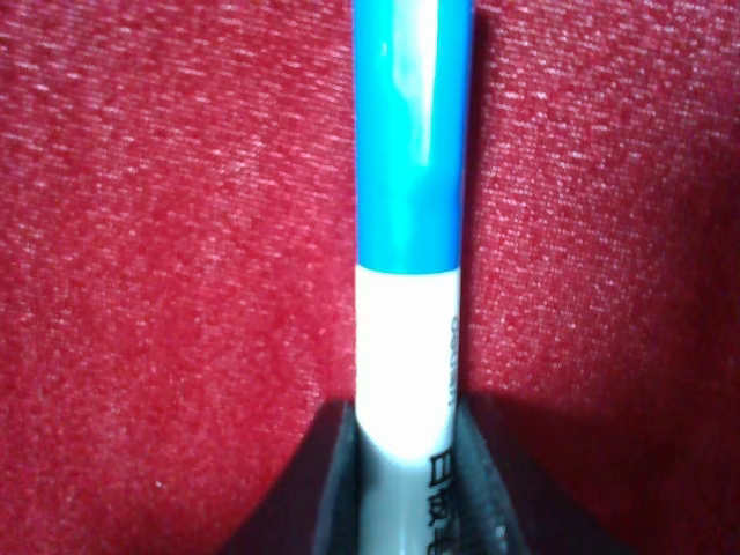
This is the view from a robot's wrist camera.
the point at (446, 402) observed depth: 102mm.
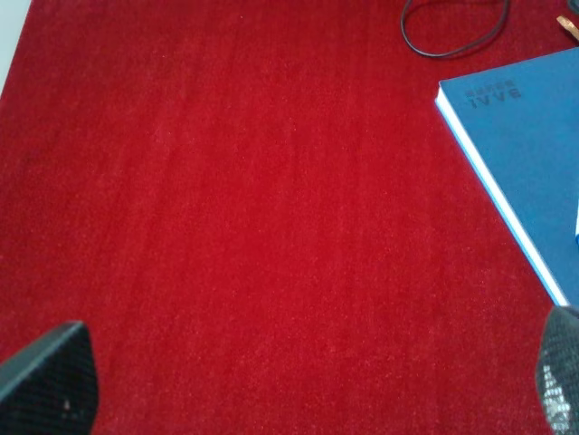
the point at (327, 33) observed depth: 492mm.
